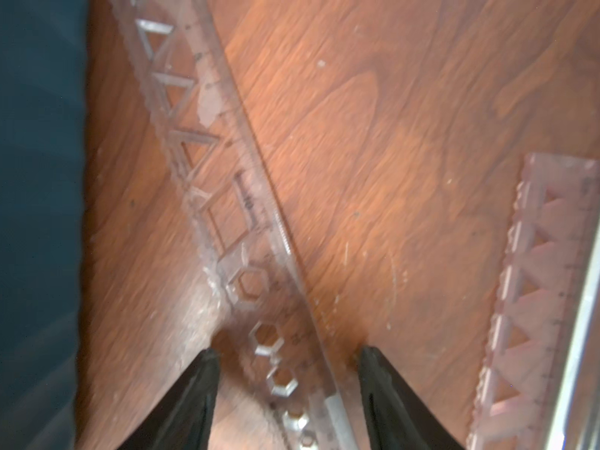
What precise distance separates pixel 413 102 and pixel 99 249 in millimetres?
121

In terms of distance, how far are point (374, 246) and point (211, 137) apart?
0.068 metres

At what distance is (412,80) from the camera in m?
0.087

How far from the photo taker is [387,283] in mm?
94

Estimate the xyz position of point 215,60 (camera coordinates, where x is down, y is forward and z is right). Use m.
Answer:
(-0.052, 0.084, -0.029)

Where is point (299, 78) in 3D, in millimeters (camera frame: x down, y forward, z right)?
(-47, 86, 0)

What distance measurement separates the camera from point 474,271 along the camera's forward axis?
0.094 metres

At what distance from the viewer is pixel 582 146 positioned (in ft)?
0.299

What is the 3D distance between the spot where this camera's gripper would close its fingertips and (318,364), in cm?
0.9

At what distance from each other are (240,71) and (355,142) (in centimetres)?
4.5

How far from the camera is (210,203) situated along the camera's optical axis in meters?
0.089

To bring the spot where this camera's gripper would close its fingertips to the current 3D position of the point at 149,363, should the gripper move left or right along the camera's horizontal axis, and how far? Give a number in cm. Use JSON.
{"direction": "left", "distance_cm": 5.5}

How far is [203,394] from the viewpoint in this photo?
0.250 feet

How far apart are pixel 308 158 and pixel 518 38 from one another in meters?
0.080

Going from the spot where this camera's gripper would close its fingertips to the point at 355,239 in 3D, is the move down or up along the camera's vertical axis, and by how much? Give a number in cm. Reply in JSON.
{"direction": "up", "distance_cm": 4.5}

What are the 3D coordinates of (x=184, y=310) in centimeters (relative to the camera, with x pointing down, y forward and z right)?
(2.9, 9.2, -4.3)

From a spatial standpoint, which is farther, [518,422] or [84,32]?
[518,422]

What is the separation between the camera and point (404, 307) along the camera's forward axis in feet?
0.311

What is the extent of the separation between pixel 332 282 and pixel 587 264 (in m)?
0.094

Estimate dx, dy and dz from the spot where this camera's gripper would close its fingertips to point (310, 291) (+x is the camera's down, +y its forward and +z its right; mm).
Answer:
(-27, -2, 5)

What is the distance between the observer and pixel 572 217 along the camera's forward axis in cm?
9.4

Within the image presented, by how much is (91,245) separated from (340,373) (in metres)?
0.102

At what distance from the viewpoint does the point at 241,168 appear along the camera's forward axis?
0.088 meters
